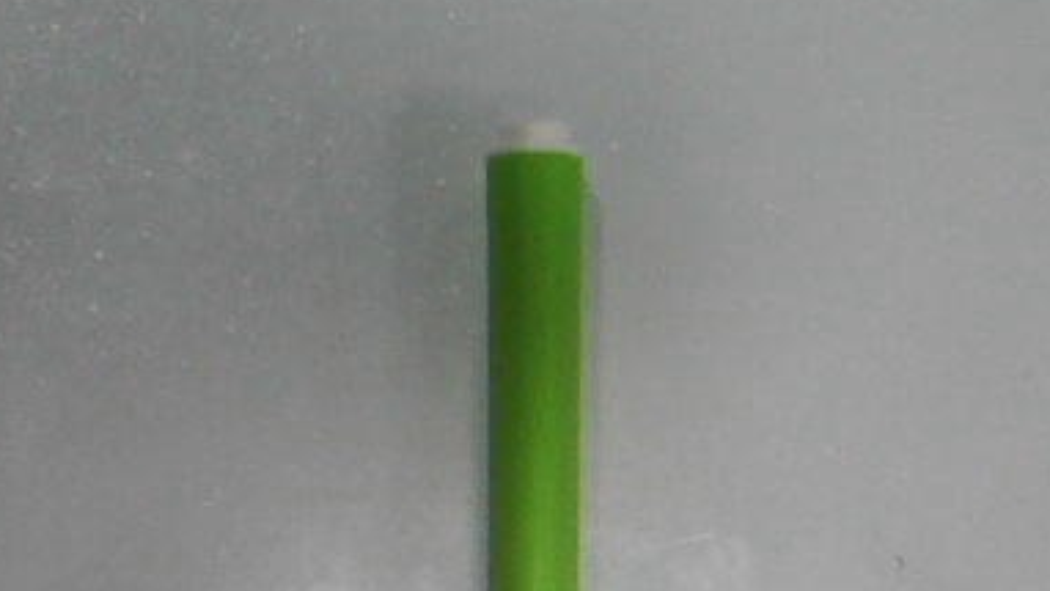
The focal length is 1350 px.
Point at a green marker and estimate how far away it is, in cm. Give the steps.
Position in the image: (534, 171)
Endpoints: (490, 534), (578, 534)
Apparent span = 578 - 490 = 88 px
Actual span: about 1.4 cm
Distance from the camera = focal length * actual span / apparent span = 1350 * 1.4 / 88 = 21.5 cm
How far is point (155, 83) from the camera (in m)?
0.224
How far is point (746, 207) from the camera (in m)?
0.230
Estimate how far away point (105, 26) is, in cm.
22.4
